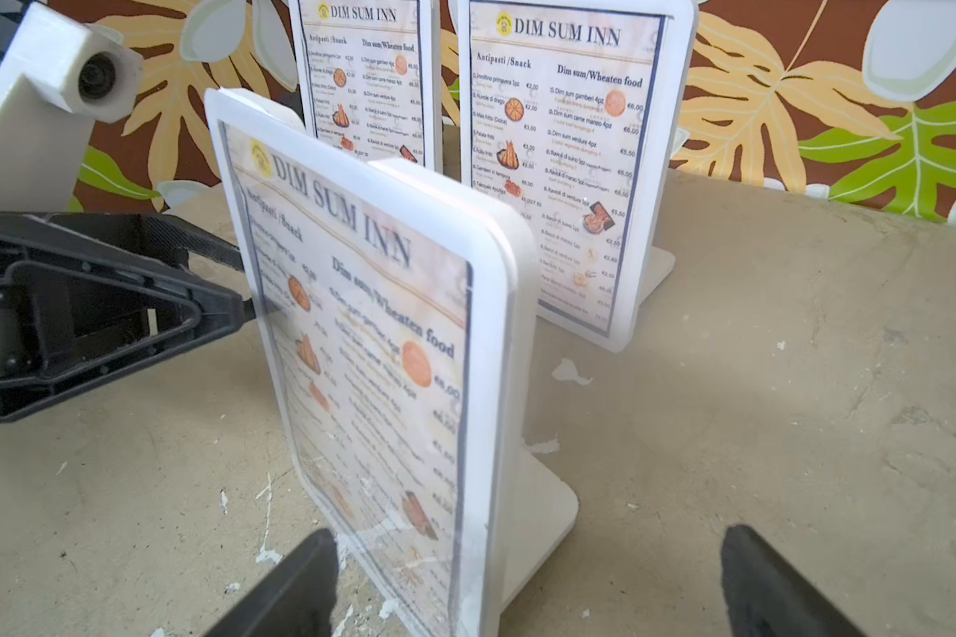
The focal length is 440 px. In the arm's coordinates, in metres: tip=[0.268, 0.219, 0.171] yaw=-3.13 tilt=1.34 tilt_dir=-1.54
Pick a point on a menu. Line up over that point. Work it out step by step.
Menu: at (562, 66)
Spot straight below the gripper: below the picture
Offset right in the picture ≈ 0.021 m
Offset up in the picture ≈ 0.264 m
Picture right, in the arm's axes = (cos(yaw), sin(yaw)) = (cos(-3.13), sin(-3.13)) = (-1.000, -0.012)
Picture up, in the arm's axes = (-sin(yaw), cos(yaw)) = (0.012, -1.000)
Move = offset right * picture right + offset up * picture up = 0.021 * (-1.000, -0.012) + 0.264 * (0.012, -1.000) = (-0.018, -0.264) m
Goal = tip + move = (0.268, 0.219) + (-0.018, -0.264) = (0.250, -0.045) m
Distance to move = sqrt((-0.018)^2 + (-0.264)^2) = 0.265 m
Lined up already (within 0.02 m)? 0.265 >= 0.02, so no
